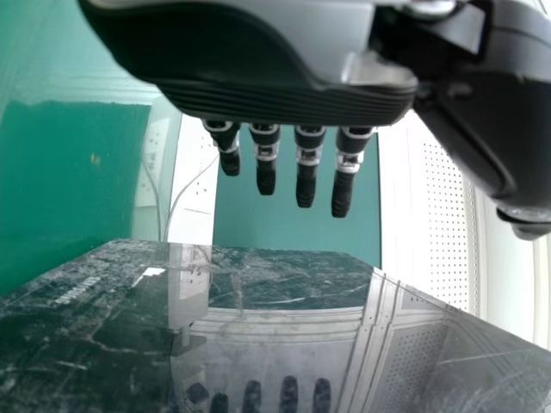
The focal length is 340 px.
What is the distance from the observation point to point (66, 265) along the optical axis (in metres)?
0.22
